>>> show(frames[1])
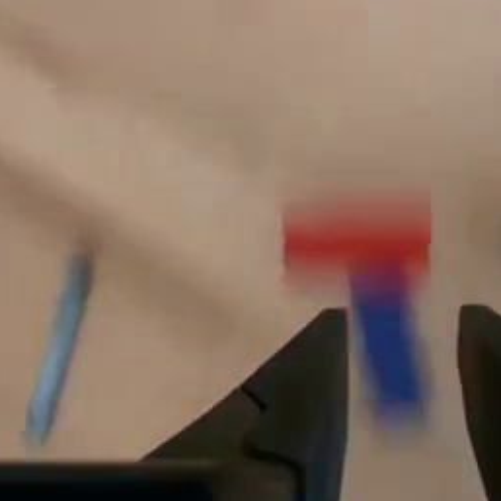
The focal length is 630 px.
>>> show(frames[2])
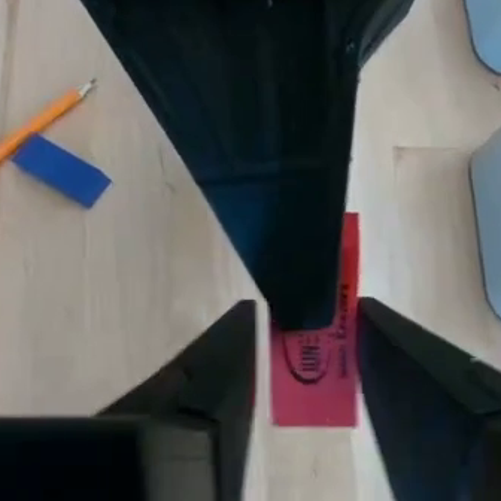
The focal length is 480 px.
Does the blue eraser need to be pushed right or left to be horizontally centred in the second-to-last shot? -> left
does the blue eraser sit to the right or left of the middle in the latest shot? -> left
